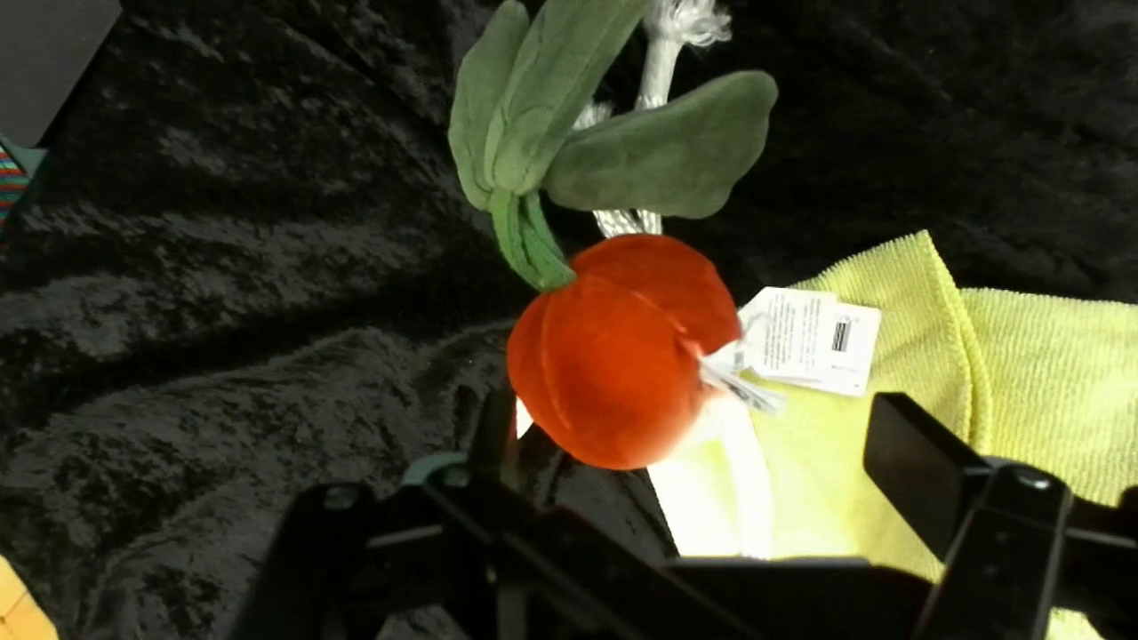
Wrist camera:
The estimated depth of the yellow cloth seen at 1013,363 from the camera is 0.210 meters.
The width across the red-orange plush ball seen at 614,334 works out to 0.075 meters.
In the real scene, the tag seen at 788,314 and the red-orange plush ball seen at 614,334 are separated by 0.085 meters, point to point.
